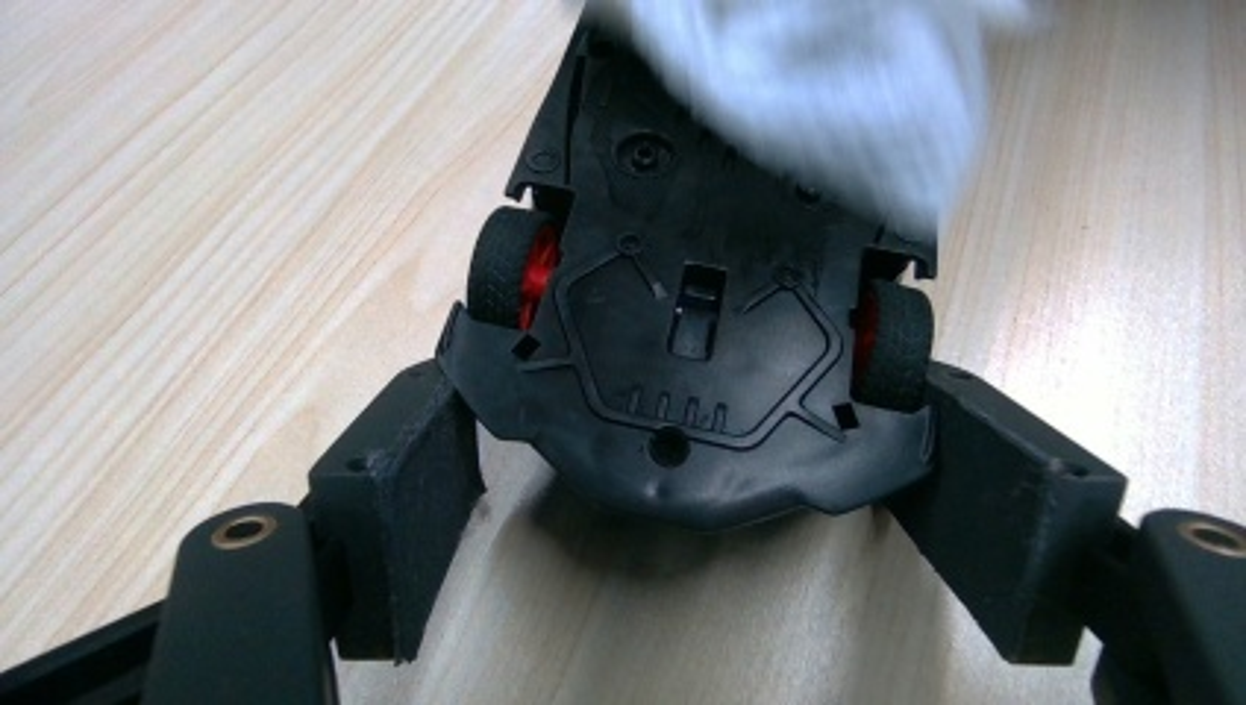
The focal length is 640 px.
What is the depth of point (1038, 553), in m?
0.064
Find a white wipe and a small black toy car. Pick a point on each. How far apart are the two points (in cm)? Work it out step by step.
White wipe: pixel (836, 83), depth: about 8.3 cm
Small black toy car: pixel (686, 342), depth: about 8.3 cm
Gap in the image plane: about 3.9 cm
Depth gap = 8.3 - 8.3 = 0.0 cm
Straight-line distance = sqrt(gap in the image plane^2 + depth gap^2) = sqrt(3.9^2 + 0.0^2) = 3.9 cm
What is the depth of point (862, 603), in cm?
9.8
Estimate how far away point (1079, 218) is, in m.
0.127
